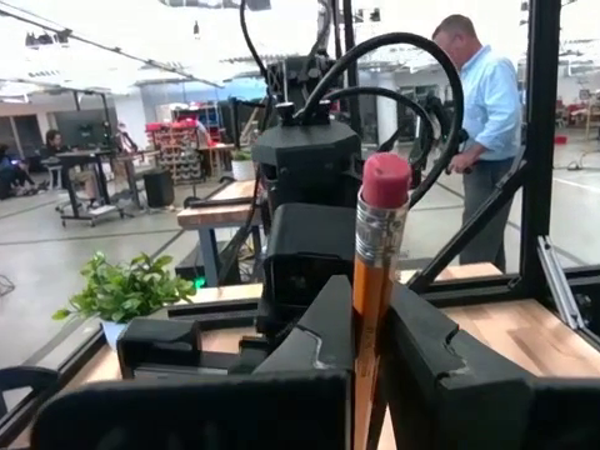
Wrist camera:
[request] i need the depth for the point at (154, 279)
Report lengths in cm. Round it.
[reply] 62 cm
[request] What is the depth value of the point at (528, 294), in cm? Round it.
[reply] 65 cm
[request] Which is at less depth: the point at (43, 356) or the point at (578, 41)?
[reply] the point at (43, 356)
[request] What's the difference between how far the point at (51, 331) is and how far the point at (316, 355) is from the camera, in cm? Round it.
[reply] 253 cm
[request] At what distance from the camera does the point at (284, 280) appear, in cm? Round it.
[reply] 20 cm
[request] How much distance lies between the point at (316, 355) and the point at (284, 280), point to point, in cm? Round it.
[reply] 14 cm
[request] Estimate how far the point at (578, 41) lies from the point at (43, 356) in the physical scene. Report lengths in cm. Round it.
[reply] 541 cm
